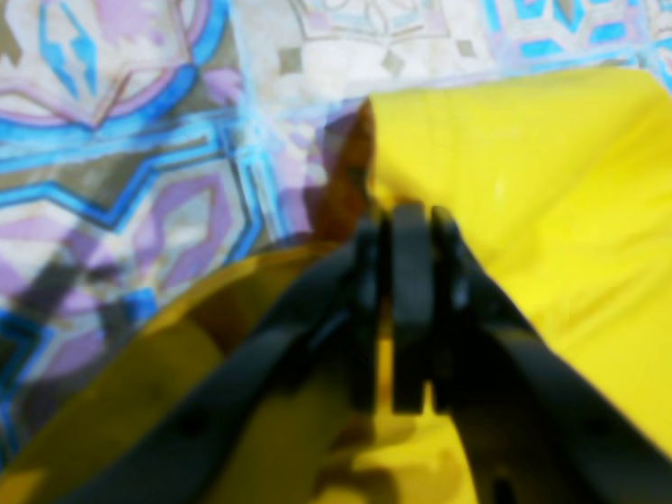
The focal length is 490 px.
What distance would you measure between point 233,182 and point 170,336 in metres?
0.047

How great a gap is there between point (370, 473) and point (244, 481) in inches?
3.32

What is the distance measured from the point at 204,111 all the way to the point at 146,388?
0.257 ft

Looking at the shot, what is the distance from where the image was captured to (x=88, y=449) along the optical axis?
0.400ft

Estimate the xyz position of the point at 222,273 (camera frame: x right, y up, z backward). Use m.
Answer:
(-0.031, -0.006, -0.144)

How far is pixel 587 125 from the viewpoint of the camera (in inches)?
6.16

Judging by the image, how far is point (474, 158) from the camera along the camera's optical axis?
146 millimetres

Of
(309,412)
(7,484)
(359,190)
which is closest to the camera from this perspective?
(309,412)

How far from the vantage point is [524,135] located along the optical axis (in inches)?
5.93

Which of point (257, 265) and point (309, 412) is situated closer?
point (309, 412)

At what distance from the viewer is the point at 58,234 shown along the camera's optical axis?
13.7 cm

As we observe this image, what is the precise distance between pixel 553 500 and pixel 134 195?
12.6 centimetres

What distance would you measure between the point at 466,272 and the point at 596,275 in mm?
105

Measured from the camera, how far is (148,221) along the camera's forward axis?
0.468ft

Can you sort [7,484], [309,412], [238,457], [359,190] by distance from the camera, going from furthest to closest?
[359,190] > [7,484] > [309,412] > [238,457]

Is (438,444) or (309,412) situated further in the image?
(438,444)

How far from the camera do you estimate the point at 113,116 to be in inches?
5.65

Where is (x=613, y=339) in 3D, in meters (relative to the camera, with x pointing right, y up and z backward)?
(0.105, -0.033, -0.171)

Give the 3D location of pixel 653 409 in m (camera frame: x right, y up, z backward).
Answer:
(0.125, -0.062, -0.174)

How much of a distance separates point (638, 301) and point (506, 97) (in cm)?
9.5

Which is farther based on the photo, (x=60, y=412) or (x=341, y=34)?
(x=341, y=34)

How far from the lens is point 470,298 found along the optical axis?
88 mm

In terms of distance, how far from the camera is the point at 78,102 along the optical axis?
14.2 cm
